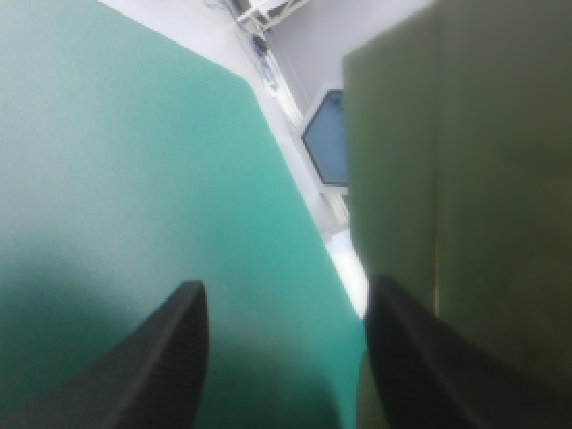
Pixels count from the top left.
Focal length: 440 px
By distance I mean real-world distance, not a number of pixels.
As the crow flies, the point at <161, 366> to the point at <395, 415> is five centimetres.
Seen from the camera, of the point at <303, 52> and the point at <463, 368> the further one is the point at <303, 52>.
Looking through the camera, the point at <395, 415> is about ten centimetres away.
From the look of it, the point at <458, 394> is seven centimetres from the camera.
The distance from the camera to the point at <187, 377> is ten centimetres.
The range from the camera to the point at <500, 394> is seven centimetres.
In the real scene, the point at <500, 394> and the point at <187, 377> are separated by six centimetres, point to point.
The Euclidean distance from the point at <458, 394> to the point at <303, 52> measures one hundred twenty-nine centimetres.
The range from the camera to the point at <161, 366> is eight centimetres.
